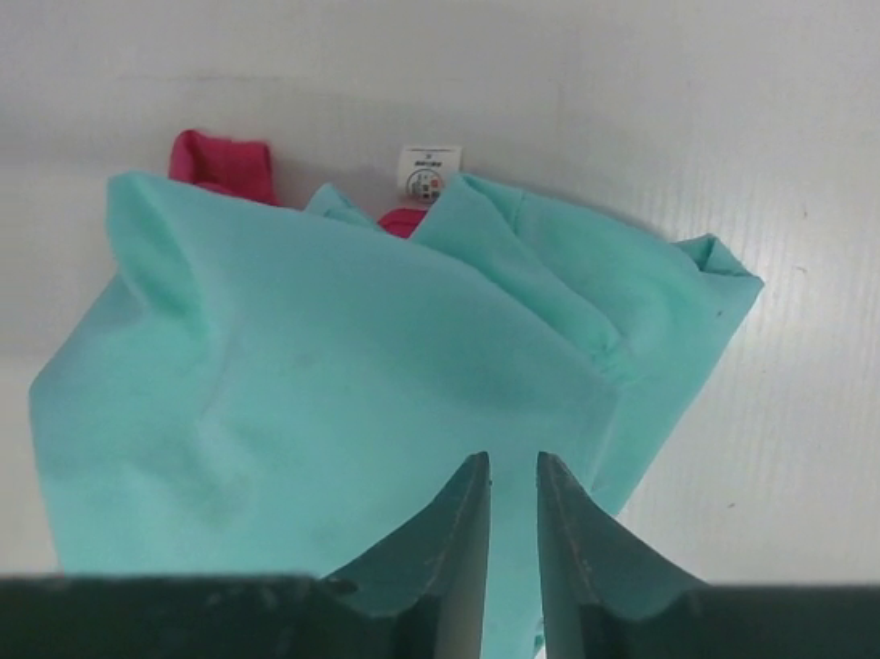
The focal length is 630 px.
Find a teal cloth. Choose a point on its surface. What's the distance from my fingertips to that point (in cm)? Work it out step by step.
Where the fingertips would meet: pixel (510, 468), depth ≈ 14.9 cm
Teal cloth: pixel (280, 376), depth ≈ 19.3 cm
Forward = object depth - fingertip depth = 19.3 - 14.9 = 4.4 cm
Right of the fingertips ≈ -7.1 cm
Down from the fingertips ≈ -2.3 cm
Distance = √(forward² + right² + down²) = √(4.4² + (-7.1)² + (-2.3)²) = 8.7 cm
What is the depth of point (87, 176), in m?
0.28
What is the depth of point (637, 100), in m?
0.25
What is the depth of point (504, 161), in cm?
26.1
